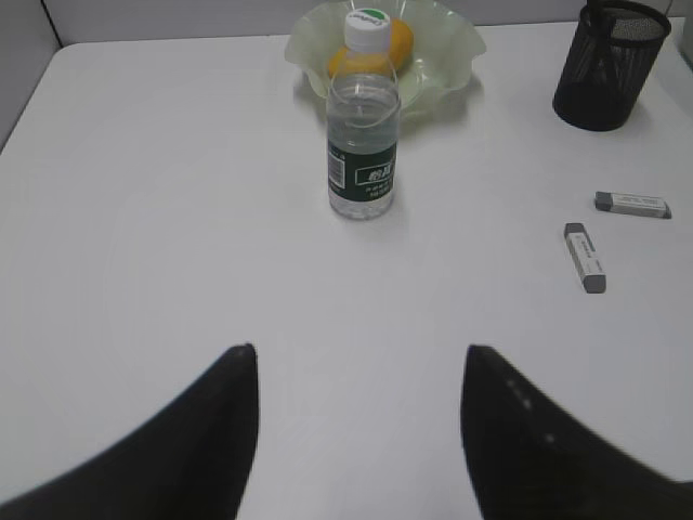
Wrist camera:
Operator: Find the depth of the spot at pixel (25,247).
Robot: 45.5 cm.
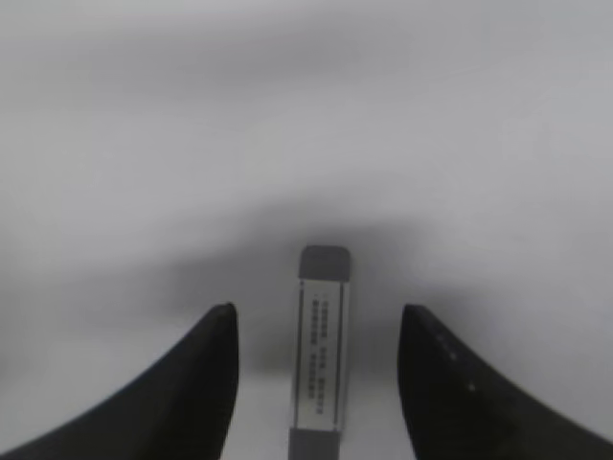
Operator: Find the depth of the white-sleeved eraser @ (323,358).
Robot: 13.9 cm.
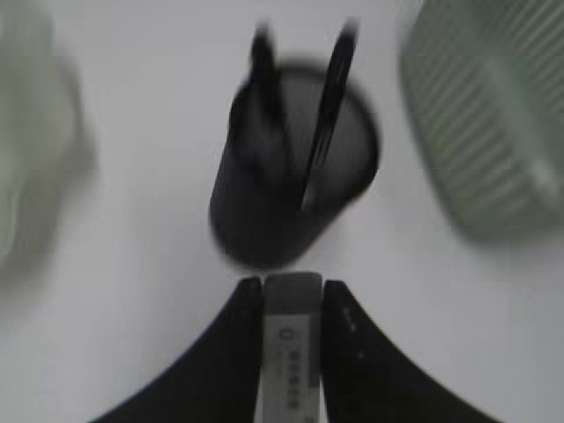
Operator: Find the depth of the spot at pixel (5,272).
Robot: 23.3 cm.
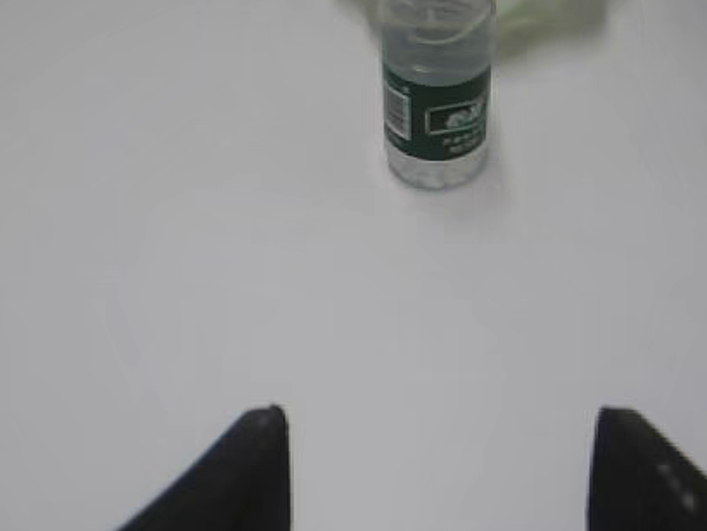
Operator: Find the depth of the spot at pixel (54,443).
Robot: 39.8 cm.
